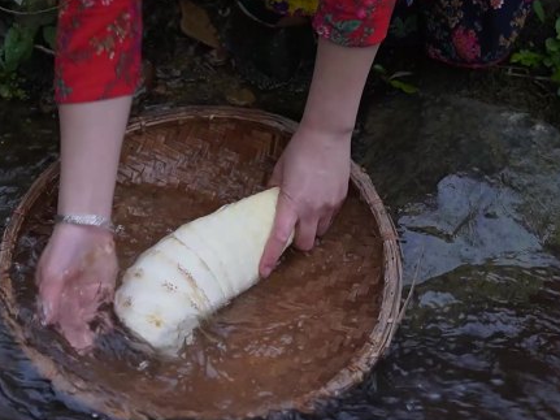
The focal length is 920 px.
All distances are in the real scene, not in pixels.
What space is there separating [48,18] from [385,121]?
0.85m

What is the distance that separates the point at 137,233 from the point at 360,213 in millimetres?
488

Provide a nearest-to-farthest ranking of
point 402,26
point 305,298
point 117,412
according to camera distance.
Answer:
point 117,412 < point 305,298 < point 402,26

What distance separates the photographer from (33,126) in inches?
87.8

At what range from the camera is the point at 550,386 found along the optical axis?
1.83m

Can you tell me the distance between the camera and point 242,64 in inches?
95.0

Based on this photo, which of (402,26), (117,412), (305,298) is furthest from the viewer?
(402,26)

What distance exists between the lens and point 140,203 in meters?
2.06

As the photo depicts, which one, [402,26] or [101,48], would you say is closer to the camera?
[101,48]

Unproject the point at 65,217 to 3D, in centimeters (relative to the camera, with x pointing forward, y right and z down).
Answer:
(169, -40, 1)

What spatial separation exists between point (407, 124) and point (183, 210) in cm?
59

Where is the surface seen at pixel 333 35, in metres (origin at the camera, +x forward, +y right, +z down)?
(1.78, 0.10, -0.34)

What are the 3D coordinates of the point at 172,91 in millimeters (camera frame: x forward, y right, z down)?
(2371, -279, -307)

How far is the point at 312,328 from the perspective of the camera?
1.89m

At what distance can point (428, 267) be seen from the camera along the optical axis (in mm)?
1997

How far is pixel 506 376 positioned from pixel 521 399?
6 centimetres

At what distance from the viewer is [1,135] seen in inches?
86.7

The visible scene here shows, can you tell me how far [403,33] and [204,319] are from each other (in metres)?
0.96

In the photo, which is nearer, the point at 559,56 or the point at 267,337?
the point at 267,337

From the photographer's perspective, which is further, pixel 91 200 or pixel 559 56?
pixel 559 56

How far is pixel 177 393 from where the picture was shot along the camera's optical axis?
67.6 inches

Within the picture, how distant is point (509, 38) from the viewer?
7.30ft

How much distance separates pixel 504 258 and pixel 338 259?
0.36m
